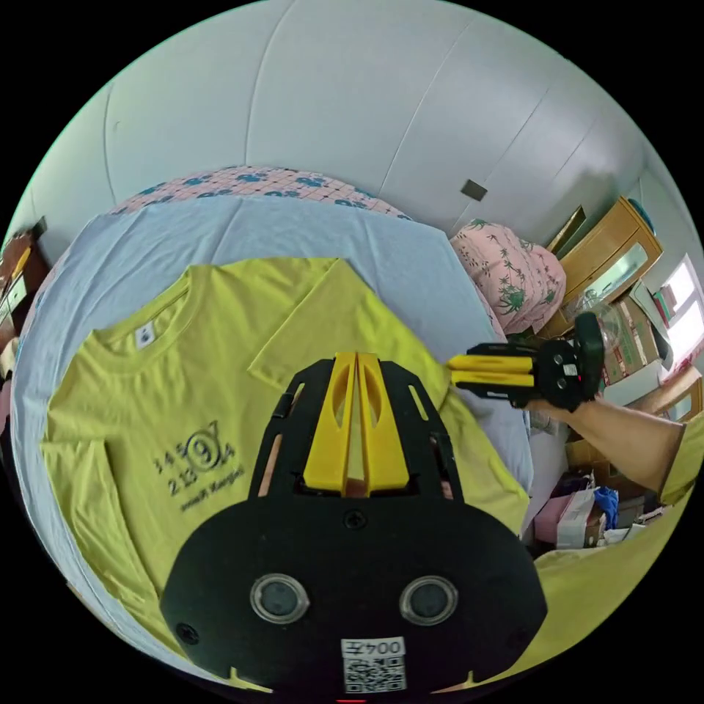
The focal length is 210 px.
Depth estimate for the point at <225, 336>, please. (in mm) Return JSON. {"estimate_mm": 308}
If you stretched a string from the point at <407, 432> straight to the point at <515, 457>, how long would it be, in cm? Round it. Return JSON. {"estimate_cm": 50}
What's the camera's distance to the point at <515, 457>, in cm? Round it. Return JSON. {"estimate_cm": 36}
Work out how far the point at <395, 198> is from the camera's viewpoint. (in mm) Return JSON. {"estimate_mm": 1075}
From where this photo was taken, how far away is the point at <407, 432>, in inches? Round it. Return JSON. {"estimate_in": 3}
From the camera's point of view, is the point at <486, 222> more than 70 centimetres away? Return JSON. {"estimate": true}
